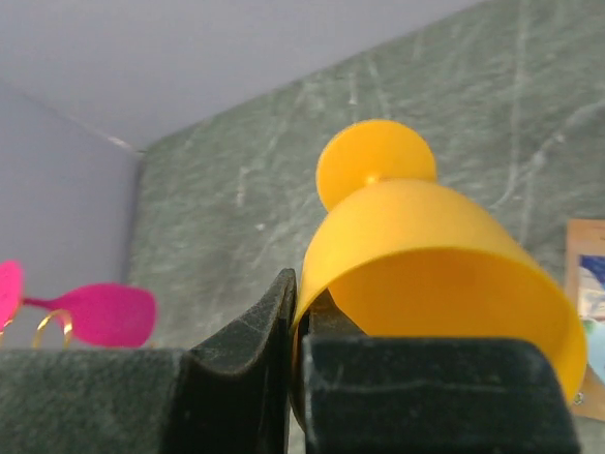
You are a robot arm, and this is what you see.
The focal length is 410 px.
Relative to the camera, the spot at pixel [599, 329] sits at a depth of 39cm.
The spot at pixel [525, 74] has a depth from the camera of 52cm.
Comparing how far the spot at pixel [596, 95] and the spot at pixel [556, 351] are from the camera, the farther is the spot at pixel [596, 95].
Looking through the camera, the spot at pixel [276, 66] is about 71cm away.
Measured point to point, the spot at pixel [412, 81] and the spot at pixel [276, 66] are 24cm apart.
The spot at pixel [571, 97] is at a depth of 48cm.
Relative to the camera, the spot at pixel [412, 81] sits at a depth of 61cm.
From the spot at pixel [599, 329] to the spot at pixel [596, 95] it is 27cm.
